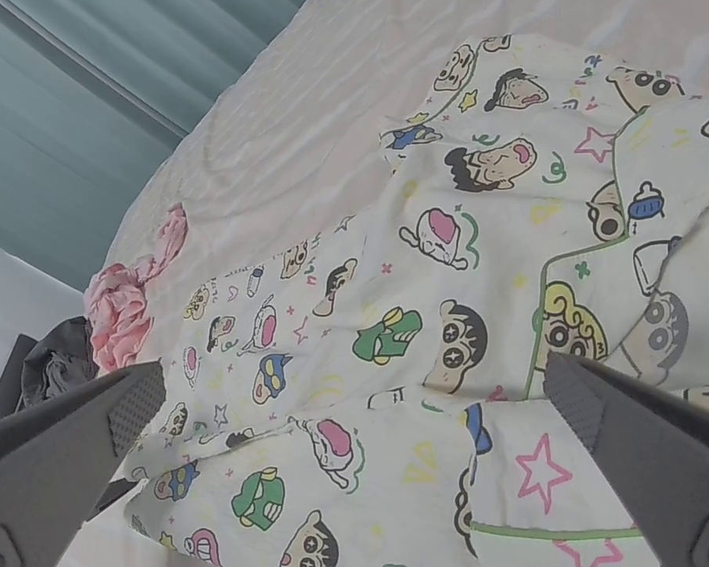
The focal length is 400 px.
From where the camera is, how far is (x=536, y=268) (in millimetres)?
198

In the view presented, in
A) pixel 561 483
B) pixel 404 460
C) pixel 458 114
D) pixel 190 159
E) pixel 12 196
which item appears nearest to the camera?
pixel 561 483

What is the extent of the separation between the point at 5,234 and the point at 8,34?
54.68 inches

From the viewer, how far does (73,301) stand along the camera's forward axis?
2.475 metres

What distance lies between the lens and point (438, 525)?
0.630 ft

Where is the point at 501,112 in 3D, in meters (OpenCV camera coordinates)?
(0.106, -0.115, 0.257)

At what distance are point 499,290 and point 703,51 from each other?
7.30 inches

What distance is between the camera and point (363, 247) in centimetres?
28.5

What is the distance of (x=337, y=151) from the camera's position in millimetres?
417

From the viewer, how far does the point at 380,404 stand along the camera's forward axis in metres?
0.242

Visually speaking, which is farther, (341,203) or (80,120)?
(80,120)

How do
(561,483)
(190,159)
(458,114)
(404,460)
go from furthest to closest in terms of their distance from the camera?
1. (190,159)
2. (458,114)
3. (404,460)
4. (561,483)

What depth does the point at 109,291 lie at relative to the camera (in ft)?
2.463

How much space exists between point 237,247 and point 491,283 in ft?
1.232

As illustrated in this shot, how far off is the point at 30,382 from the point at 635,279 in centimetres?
102.6

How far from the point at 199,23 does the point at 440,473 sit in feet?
5.222

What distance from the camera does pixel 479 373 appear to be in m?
0.204

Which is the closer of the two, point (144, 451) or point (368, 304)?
point (368, 304)

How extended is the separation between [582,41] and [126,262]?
3.760ft

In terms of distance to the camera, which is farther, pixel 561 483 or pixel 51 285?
pixel 51 285

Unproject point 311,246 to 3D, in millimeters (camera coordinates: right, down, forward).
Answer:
(-39, -33, 368)

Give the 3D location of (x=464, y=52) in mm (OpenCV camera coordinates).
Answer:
(103, -203, 318)

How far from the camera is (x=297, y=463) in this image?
0.907 feet
